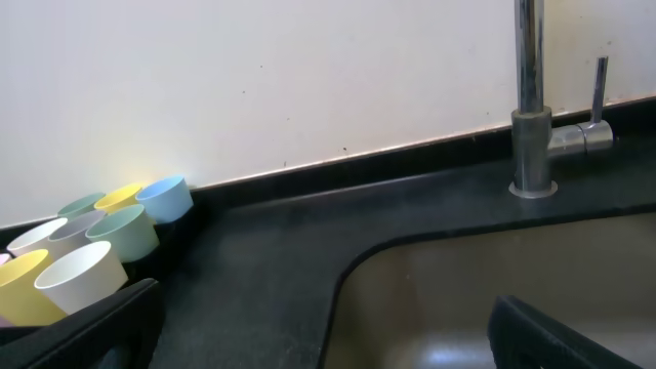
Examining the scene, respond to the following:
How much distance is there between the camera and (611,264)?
34.6 cm

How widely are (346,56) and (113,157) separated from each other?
442 millimetres

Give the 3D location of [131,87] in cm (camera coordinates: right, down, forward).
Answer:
(-30.3, -15.5, 51.7)

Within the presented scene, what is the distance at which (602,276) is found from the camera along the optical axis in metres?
0.353

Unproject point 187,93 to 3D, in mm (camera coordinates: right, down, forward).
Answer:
(-212, -142, 507)

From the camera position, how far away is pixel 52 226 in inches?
20.03

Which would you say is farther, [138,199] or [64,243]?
[138,199]

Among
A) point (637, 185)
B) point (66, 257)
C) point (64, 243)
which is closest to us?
point (637, 185)

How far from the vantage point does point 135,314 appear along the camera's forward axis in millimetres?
84

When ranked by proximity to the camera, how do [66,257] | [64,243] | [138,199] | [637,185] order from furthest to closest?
[138,199] → [64,243] → [66,257] → [637,185]

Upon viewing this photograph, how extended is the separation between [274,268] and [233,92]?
264mm

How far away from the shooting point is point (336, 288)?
1.116ft

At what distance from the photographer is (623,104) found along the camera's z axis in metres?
0.414

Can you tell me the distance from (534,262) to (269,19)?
1.426ft

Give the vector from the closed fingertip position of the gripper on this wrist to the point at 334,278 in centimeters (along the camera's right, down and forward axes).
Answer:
(0.8, 6.1, 25.8)

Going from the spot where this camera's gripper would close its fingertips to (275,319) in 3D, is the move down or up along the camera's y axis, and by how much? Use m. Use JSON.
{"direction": "down", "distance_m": 0.095}

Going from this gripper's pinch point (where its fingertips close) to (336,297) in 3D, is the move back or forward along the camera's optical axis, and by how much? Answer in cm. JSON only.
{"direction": "forward", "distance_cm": 23.1}

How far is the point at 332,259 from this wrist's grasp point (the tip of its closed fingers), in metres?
0.290

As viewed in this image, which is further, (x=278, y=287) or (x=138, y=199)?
(x=138, y=199)

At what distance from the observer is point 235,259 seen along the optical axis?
440 millimetres

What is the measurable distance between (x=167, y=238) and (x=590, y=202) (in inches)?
20.30

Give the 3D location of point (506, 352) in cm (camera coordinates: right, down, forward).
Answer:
(4.8, 4.4, 8.9)

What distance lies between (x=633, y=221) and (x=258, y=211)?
0.461 m

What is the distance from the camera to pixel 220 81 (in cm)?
48.9

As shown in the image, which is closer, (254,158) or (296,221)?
(296,221)

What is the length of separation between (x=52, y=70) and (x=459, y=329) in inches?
27.68

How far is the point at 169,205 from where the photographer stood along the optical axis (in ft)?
1.666
